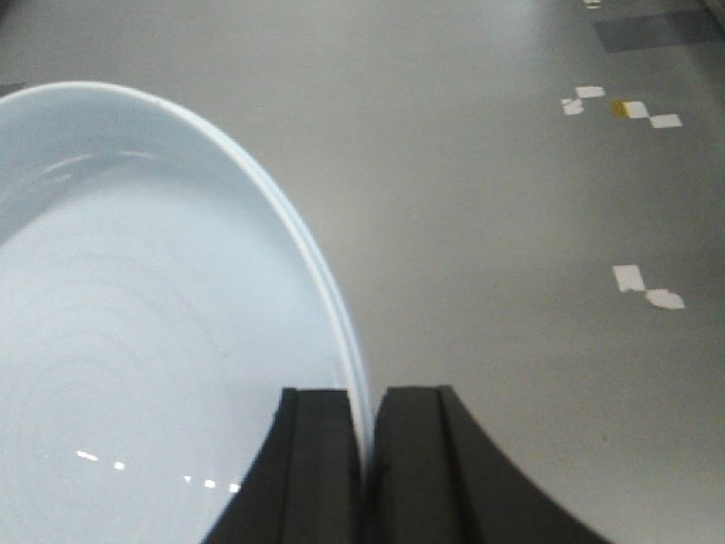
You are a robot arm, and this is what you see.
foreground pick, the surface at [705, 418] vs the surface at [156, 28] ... The surface at [705, 418].
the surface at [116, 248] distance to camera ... 16.0 cm.
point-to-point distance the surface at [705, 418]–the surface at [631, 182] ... 60.3 cm.
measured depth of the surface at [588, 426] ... 115.1 cm.
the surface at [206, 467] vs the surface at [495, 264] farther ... The surface at [495, 264].
